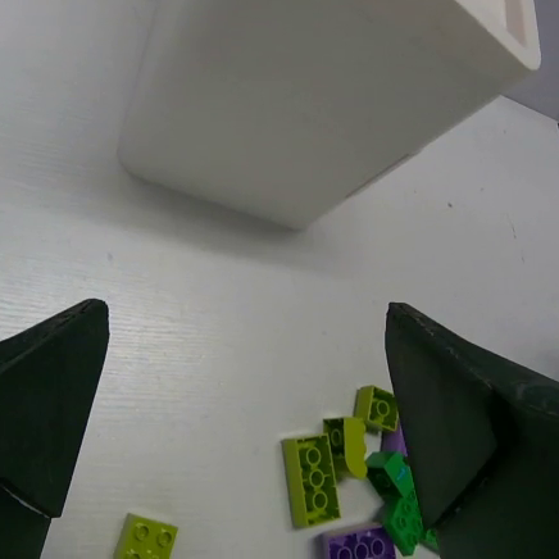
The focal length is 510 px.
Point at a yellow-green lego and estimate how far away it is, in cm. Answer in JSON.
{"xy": [307, 455], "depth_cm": 39.0}
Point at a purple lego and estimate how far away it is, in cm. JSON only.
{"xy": [372, 533], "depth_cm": 39.9}
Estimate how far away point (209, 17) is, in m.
0.267
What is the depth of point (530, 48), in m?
0.290
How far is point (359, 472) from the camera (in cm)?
39.7
